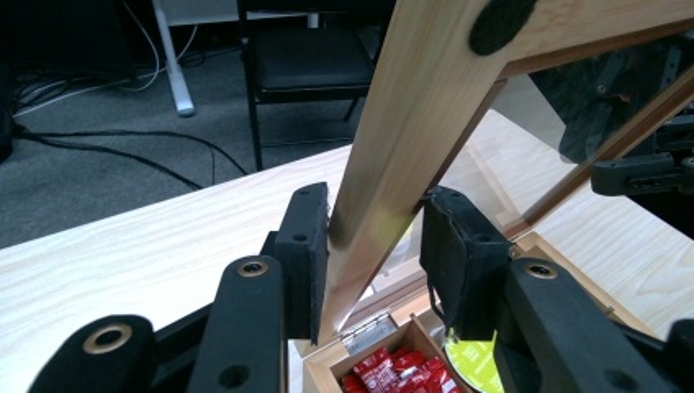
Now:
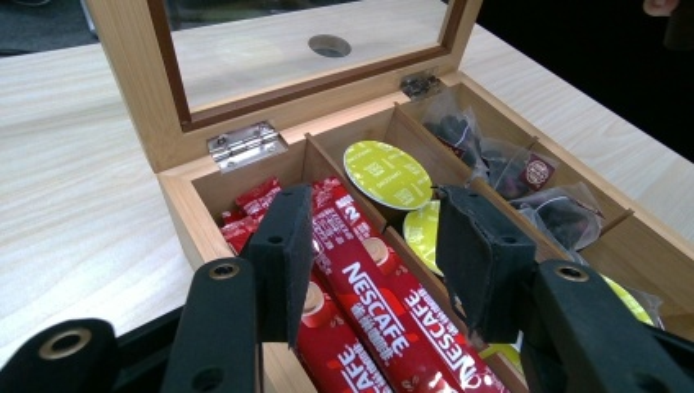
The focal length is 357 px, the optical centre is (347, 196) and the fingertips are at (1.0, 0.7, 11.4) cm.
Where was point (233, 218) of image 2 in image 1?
[351, 384]
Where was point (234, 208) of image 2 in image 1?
[353, 376]
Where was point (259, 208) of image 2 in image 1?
[375, 380]
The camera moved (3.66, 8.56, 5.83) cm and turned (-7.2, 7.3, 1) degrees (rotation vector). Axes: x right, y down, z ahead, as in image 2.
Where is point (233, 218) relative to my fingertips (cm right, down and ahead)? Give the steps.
Same point in image 1: (351, 384)
Lens distortion: small
With the camera's turn undone = (351, 384) rotated by (7.2, -7.3, -1) degrees = (309, 331)
Disparity in y = 331 - 218 = 113 px
Pixels from centre = 331 - 196 = 135 px
Depth = (focal length × move down - pixels from centre × move ahead) / disparity = (357 × 8.56 - 135 × 5.83) / 113 = (3055.92 - 787.05) / 113 = 2268.87 / 113 = 20.1 cm
Right of the camera = (x - centre x) × depth / focal length = (233 - 347) × 20.1 / 357 = -6.4 cm
Down from the camera = (y - centre y) × depth / focal length = (218 - 196) × 20.1 / 357 = 1.2 cm
Offset = (right, down, depth) - fingertips = (-6.4, 1.2, 20.1) - (1.0, 0.7, 11.4) = (-7.4, 0.5, 8.7) cm
Between the fingers? no
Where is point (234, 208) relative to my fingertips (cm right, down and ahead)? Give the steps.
Same point in image 1: (353, 376)
Lens distortion: small
With the camera's turn undone = (353, 376) rotated by (7.2, -7.3, -1) degrees = (311, 324)
Disparity in y = 324 - 208 = 116 px
Pixels from centre = 324 - 196 = 128 px
Depth = (focal length × move down - pixels from centre × move ahead) / disparity = (357 × 8.56 - 128 × 5.83) / 116 = (3055.92 - 746.24) / 116 = 2309.68 / 116 = 19.9 cm
Right of the camera = (x - centre x) × depth / focal length = (234 - 347) × 19.9 / 357 = -6.3 cm
Down from the camera = (y - centre y) × depth / focal length = (208 - 196) × 19.9 / 357 = 0.7 cm
Offset = (right, down, depth) - fingertips = (-6.3, 0.7, 19.9) - (1.0, 0.7, 11.4) = (-7.3, 0.0, 8.5) cm
Between the fingers? no
